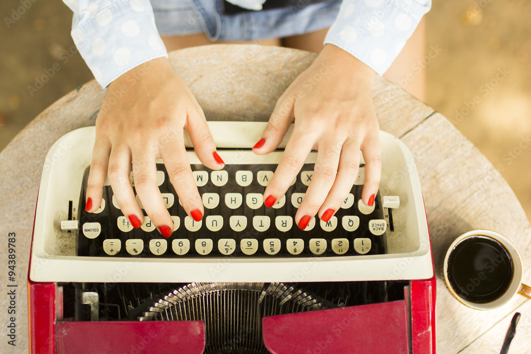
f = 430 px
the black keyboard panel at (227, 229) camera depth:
0.388 meters
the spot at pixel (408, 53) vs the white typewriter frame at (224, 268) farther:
The spot at pixel (408, 53)
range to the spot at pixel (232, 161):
0.377 meters
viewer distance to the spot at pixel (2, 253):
0.395 meters
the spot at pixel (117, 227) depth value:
0.385 meters
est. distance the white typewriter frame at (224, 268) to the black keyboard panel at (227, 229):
0.066 meters
